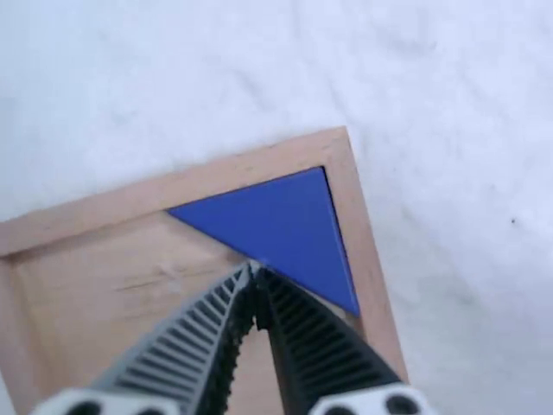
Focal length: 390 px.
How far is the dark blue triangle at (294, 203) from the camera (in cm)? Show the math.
Physical span ≈ 3.4 cm
Opposite edges: (263, 263), (314, 168)
Span in pixels = √((314 − 263)² + (263 − 168)²) = 108 px
Distance = focal length × physical span / span in pixels = 390 × 3.4 / 108 = 12.3 cm
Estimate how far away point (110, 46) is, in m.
0.120
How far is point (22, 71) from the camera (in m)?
0.120
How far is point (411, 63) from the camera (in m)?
0.123
